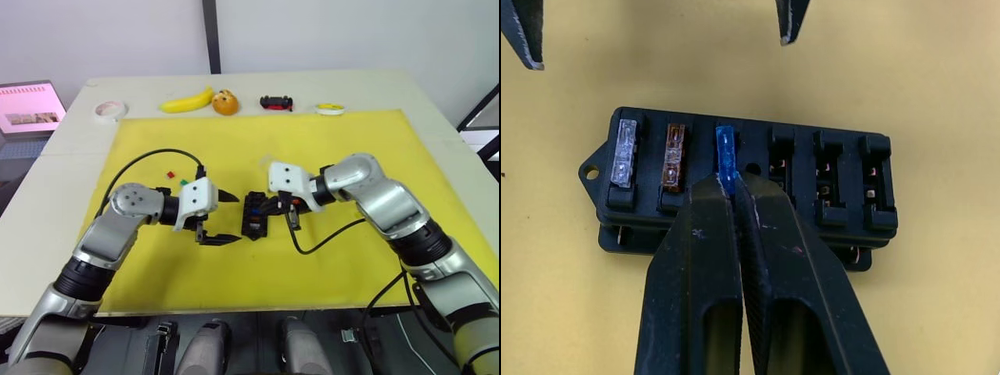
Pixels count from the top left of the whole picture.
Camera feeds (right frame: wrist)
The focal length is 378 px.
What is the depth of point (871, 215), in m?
0.110
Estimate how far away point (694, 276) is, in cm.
6.0
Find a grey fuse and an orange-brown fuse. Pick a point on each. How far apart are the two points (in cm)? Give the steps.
Grey fuse: at (624, 151), depth ~ 10.7 cm
Orange-brown fuse: at (673, 157), depth ~ 10.8 cm
Difference in the image plane ~ 1.4 cm
Depth difference = 10.8 - 10.7 = 0.1 cm
Distance = sqrt(difference in the image plane**2 + depth difference**2) = sqrt(1.4**2 + 0.1**2) = 1.4 cm
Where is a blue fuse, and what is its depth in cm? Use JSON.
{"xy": [724, 149], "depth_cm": 10.5}
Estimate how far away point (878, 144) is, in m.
0.117
